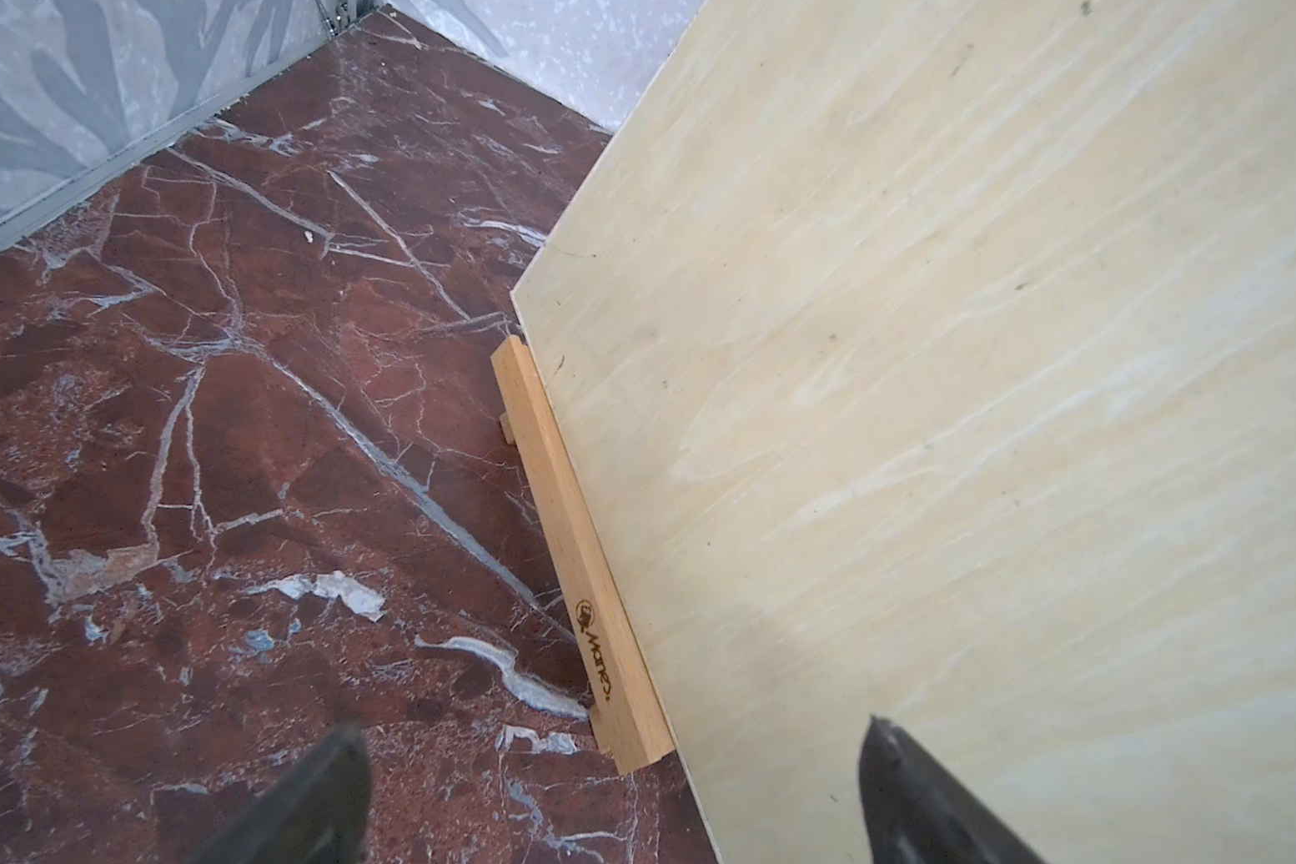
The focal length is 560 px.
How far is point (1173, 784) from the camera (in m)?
0.12
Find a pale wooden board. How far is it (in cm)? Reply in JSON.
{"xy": [627, 714], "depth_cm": 21.9}
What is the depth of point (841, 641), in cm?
17.1
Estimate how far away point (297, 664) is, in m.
0.23
